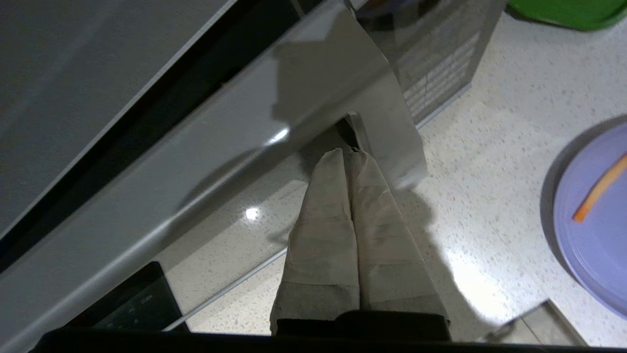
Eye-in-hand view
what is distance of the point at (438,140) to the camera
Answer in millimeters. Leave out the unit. 362
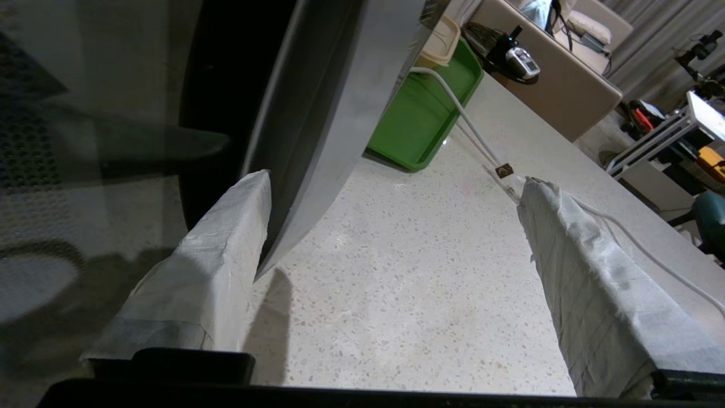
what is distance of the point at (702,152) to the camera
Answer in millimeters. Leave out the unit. 1769
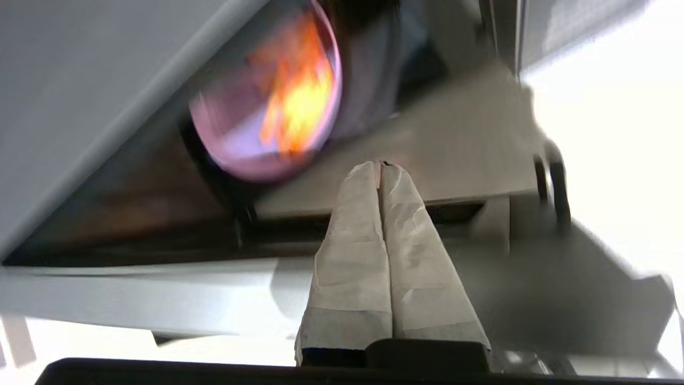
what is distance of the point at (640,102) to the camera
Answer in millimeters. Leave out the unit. 302
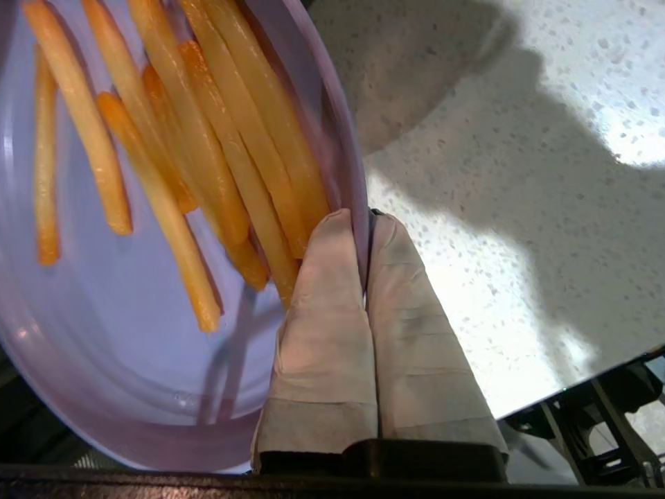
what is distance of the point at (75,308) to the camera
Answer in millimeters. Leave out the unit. 189
